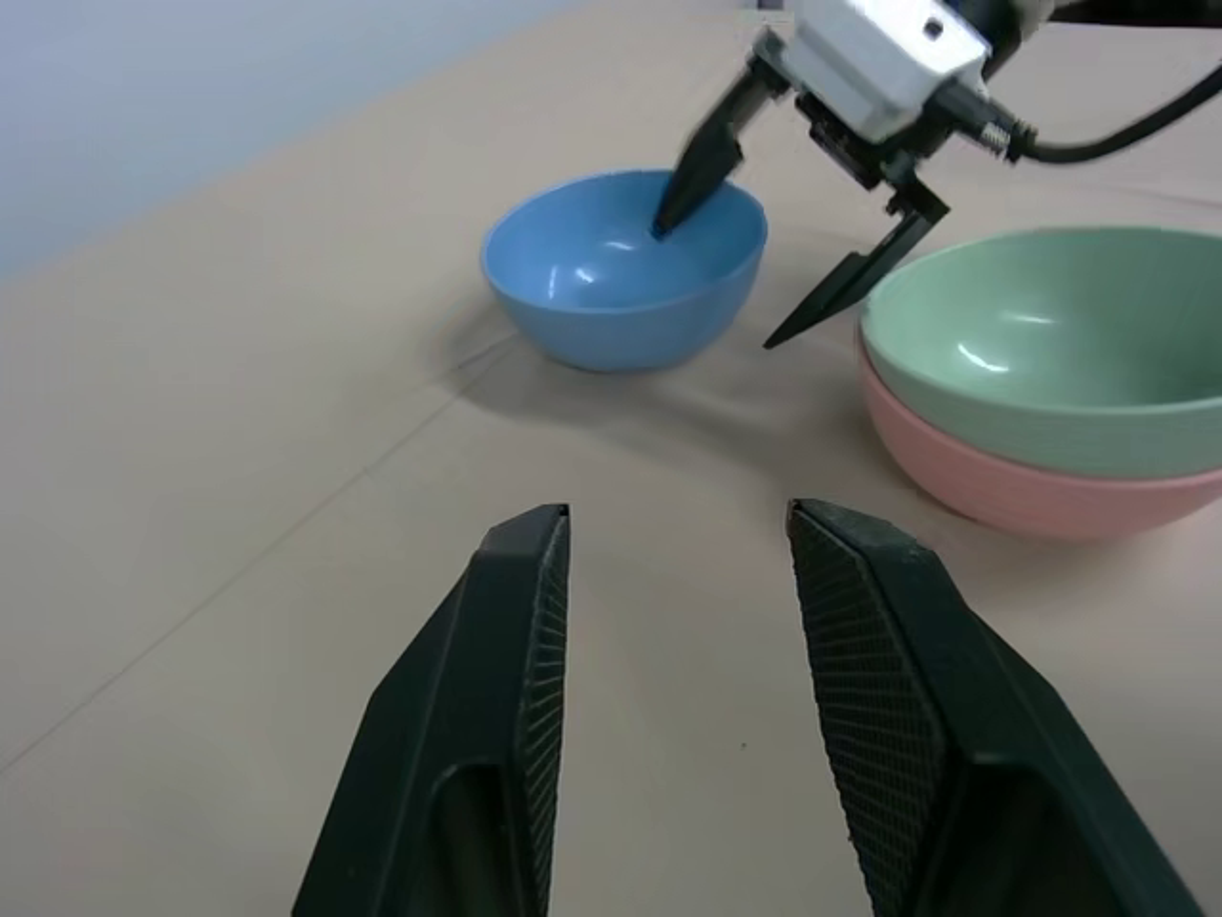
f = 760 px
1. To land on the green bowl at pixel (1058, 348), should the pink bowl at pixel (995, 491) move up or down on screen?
Up.
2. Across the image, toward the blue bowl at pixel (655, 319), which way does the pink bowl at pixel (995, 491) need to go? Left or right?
Left.
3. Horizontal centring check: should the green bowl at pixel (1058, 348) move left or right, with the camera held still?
Left.
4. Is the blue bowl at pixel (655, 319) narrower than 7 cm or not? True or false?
False.
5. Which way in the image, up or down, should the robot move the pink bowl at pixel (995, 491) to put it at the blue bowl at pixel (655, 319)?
Up.
